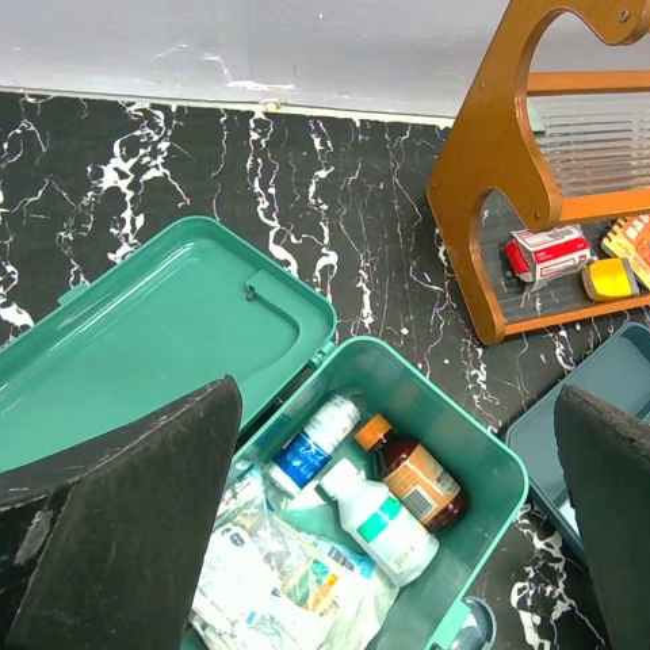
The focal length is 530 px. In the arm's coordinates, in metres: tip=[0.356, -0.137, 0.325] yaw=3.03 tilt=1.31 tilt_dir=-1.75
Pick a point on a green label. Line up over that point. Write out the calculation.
Green label: pixel (375, 524)
Where the gripper would land: (298, 504)
Error right in the picture ≈ 0.054 m
Error up in the picture ≈ -0.015 m
Picture right, in the arm's axes = (cos(yaw), sin(yaw)) = (cos(3.03), sin(3.03)) = (-0.994, 0.111)
Picture up, in the arm's axes = (-sin(yaw), cos(yaw)) = (-0.111, -0.994)
Move = error right × picture right + error up × picture up = 0.054 × (-0.994, 0.111) + (-0.015) × (-0.111, -0.994) = (-0.052, 0.021) m
Target = tip + move = (0.356, -0.137) + (-0.052, 0.021) = (0.304, -0.116) m
Distance to move = √((-0.052)² + 0.021²) = 0.056 m
Lined up already (within 0.02 m)? 0.056 ≥ 0.02, so no
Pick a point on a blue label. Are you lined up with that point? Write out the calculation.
Blue label: pixel (299, 459)
Where the gripper would land: (298, 504)
Error right in the picture ≈ -0.002 m
Error up in the picture ≈ 0.031 m
Picture right, in the arm's axes = (cos(yaw), sin(yaw)) = (cos(3.03), sin(3.03)) = (-0.994, 0.111)
Picture up, in the arm's axes = (-sin(yaw), cos(yaw)) = (-0.111, -0.994)
Move = error right × picture right + error up × picture up = -0.002 × (-0.994, 0.111) + 0.031 × (-0.111, -0.994) = (-0.001, -0.031) m
Target = tip + move = (0.356, -0.137) + (-0.001, -0.031) = (0.355, -0.168) m
Distance to move = √((-0.001)² + (-0.031)²) = 0.031 m
Lined up (within 0.02 m)? 0.031 ≥ 0.02, so no
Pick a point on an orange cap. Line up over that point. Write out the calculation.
Orange cap: pixel (375, 427)
Where the gripper would land: (298, 504)
Error right in the picture ≈ 0.054 m
Error up in the picture ≈ 0.058 m
Picture right, in the arm's axes = (cos(yaw), sin(yaw)) = (cos(3.03), sin(3.03)) = (-0.994, 0.111)
Picture up, in the arm's axes = (-sin(yaw), cos(yaw)) = (-0.111, -0.994)
Move = error right × picture right + error up × picture up = 0.054 × (-0.994, 0.111) + 0.058 × (-0.111, -0.994) = (-0.060, -0.052) m
Target = tip + move = (0.356, -0.137) + (-0.060, -0.052) = (0.296, -0.189) m
Distance to move = √((-0.060)² + (-0.052)²) = 0.079 m
Lined up already (within 0.02 m)? 0.079 ≥ 0.02, so no
